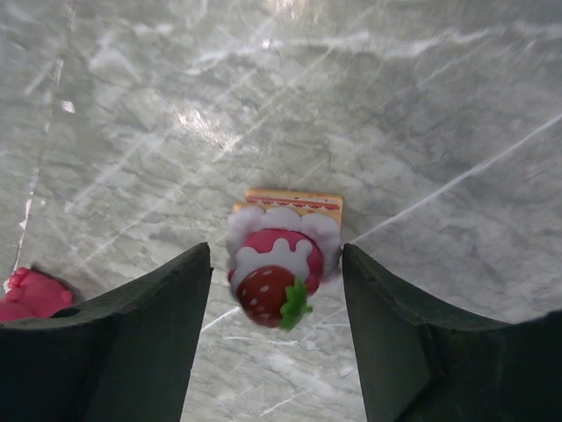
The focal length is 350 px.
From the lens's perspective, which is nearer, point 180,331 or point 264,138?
point 180,331

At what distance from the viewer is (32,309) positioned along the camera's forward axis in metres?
0.193

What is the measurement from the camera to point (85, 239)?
20.2cm

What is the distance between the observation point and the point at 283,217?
0.463 ft

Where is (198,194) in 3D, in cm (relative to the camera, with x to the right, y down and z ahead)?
(-4.6, -0.7, 17.9)

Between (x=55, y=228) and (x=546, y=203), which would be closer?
(x=546, y=203)

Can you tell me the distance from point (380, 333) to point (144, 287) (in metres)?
0.064

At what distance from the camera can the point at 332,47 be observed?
14.3cm

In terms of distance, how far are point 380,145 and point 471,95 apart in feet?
0.135

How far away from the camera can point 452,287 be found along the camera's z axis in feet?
0.584

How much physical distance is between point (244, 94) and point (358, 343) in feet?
0.371

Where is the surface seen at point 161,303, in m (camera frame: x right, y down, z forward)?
(-0.034, 0.025, 0.092)

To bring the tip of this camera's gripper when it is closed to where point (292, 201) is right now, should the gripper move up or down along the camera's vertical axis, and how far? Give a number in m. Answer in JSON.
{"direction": "up", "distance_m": 0.022}

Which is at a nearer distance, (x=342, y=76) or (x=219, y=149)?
(x=342, y=76)

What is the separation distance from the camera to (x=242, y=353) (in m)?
0.219

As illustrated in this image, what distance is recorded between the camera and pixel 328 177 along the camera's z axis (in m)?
0.165

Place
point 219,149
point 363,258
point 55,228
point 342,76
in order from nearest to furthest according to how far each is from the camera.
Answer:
point 363,258 → point 342,76 → point 219,149 → point 55,228

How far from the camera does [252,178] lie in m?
0.171

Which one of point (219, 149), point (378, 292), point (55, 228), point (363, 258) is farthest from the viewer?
point (55, 228)

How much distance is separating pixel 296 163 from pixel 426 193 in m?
0.062

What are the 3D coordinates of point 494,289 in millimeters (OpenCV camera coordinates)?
(106, 41, 175)

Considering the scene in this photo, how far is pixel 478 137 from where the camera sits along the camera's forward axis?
148 mm

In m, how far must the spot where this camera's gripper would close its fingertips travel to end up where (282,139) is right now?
0.052

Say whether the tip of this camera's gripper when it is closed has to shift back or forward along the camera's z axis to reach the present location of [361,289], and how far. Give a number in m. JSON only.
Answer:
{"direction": "back", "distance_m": 0.045}

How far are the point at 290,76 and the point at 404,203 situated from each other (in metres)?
0.079

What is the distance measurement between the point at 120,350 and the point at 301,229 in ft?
0.270

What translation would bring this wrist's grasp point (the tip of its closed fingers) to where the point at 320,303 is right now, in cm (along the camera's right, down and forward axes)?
(2.4, 3.5, 4.5)
